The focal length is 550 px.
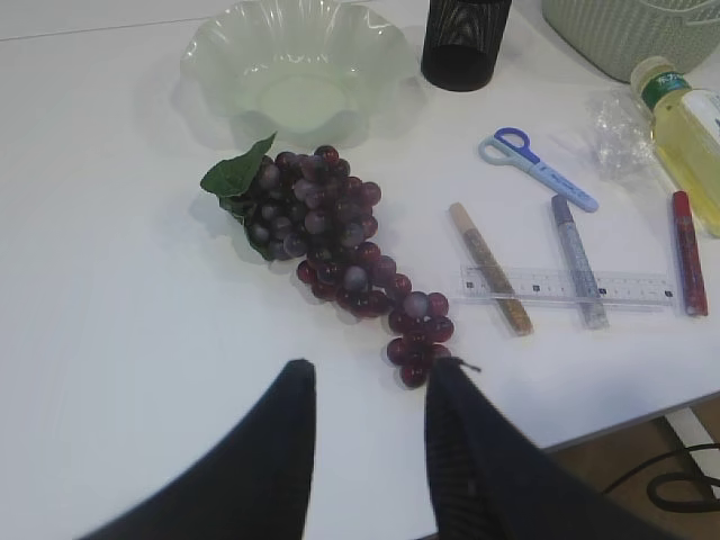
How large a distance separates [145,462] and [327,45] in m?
0.45

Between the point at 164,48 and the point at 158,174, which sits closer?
the point at 158,174

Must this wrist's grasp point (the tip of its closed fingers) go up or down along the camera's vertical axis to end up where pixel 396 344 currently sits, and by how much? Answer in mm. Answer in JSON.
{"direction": "down", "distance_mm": 33}

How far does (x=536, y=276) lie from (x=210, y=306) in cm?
25.1

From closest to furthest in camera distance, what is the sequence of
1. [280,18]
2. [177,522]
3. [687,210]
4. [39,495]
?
[177,522] → [39,495] → [687,210] → [280,18]

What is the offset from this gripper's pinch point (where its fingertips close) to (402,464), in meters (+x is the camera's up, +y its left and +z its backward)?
(-0.102, -0.024, -0.229)

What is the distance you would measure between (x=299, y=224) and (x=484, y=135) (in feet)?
0.77

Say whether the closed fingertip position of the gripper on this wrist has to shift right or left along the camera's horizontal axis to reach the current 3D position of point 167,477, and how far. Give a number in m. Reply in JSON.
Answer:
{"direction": "left", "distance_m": 0.120}

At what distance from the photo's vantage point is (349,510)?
1.089 ft

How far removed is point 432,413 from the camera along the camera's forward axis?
0.11 m

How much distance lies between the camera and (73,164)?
1.651ft

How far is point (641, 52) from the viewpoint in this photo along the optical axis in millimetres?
583

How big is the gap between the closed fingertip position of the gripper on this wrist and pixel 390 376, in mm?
271

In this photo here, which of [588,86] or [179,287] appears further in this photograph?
[588,86]

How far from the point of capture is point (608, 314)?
0.42 metres

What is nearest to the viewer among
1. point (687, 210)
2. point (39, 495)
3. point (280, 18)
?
point (39, 495)

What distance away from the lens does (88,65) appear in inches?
23.56

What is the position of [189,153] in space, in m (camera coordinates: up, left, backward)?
(0.091, 0.160, -0.519)

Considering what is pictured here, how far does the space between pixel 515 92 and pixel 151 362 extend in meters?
0.46

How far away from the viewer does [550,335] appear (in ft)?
1.35

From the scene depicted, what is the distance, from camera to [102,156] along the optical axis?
51.1 centimetres

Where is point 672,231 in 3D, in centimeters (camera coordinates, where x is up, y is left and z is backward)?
(1.7, -26.9, -48.3)

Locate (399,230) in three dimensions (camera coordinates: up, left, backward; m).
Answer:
(0.018, -0.033, -0.469)

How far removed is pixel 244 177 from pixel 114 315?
0.14m

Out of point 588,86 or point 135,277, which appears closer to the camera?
point 135,277

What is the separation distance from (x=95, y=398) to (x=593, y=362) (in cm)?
34.4

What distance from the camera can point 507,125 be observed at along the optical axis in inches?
22.28
